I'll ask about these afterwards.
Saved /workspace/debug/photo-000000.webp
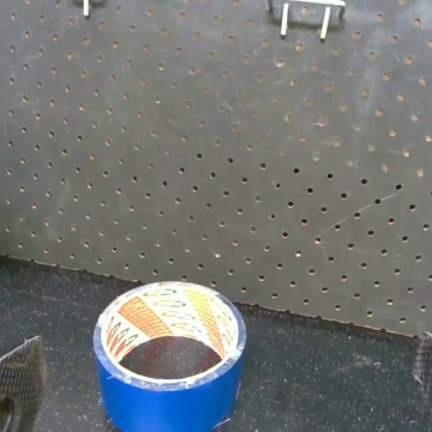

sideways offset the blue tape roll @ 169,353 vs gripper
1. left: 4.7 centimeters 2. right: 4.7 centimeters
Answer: 1. left: 4.7 centimeters
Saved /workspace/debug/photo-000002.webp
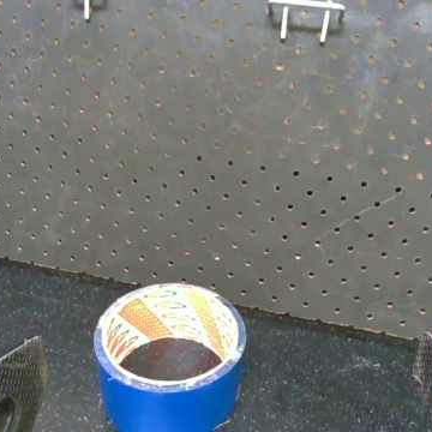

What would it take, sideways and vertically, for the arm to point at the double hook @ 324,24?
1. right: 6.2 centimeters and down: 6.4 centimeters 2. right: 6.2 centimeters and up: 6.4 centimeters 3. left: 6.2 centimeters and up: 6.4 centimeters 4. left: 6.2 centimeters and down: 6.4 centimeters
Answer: 2. right: 6.2 centimeters and up: 6.4 centimeters
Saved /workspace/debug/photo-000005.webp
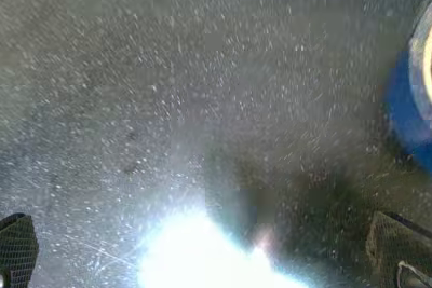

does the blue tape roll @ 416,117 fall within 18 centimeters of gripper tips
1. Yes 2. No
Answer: 1. Yes
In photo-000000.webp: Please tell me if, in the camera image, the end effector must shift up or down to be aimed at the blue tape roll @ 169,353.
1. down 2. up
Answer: 1. down
